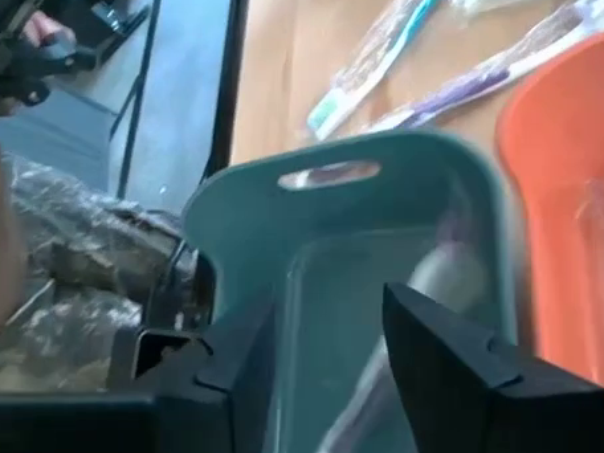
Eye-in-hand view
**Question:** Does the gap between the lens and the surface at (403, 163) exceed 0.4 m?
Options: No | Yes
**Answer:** No

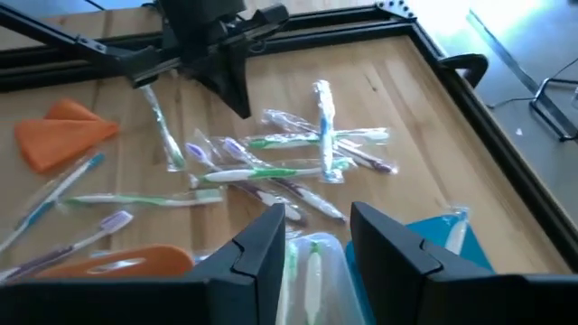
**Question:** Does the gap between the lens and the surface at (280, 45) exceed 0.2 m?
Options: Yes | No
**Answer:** Yes

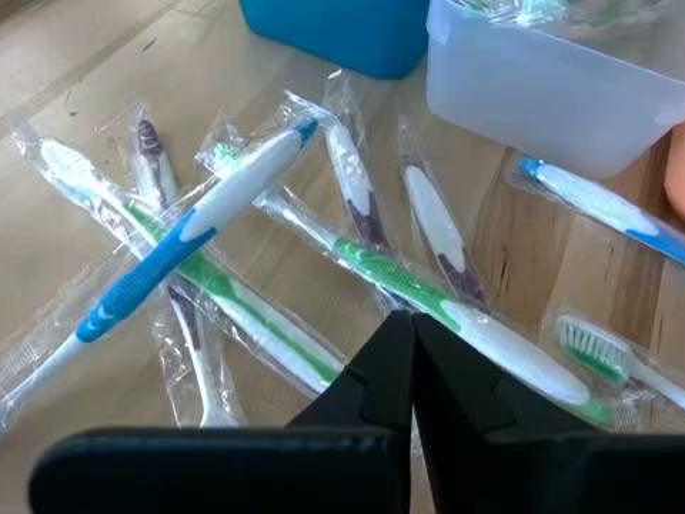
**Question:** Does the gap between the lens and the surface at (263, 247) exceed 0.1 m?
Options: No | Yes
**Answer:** Yes

